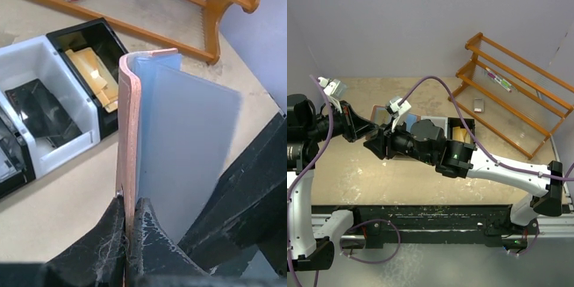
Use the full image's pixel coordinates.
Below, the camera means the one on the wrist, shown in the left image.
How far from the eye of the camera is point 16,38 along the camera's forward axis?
1.958 feet

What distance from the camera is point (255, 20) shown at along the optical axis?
85.6 cm

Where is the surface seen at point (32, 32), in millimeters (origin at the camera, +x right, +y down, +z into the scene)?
(-199, -199, 616)

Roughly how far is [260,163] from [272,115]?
769mm

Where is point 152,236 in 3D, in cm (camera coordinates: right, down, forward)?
(0.3, 2.7, 9.8)

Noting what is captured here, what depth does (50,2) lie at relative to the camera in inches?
25.14

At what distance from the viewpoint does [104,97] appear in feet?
1.991

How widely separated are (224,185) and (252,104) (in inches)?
9.99

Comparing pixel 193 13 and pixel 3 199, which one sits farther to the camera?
pixel 193 13

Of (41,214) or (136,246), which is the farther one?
(41,214)

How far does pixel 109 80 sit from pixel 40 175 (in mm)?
229

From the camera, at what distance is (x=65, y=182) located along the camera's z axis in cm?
53.9

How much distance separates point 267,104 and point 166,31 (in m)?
0.317

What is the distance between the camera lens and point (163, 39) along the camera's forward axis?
733mm

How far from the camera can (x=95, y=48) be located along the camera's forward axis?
640 mm

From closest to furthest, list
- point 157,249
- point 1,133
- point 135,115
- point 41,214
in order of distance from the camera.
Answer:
point 157,249, point 135,115, point 1,133, point 41,214

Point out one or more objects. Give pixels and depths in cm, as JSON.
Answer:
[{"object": "card holder", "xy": [127, 128], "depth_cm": 11.3}]

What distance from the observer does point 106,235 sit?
99 millimetres
